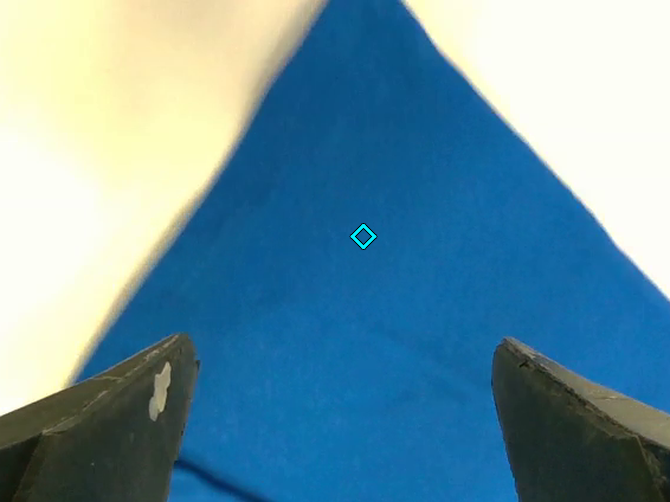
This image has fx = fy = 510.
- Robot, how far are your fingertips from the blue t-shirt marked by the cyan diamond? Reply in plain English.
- The separation between the fingertips and the blue t-shirt marked by the cyan diamond measures 9.7 cm.
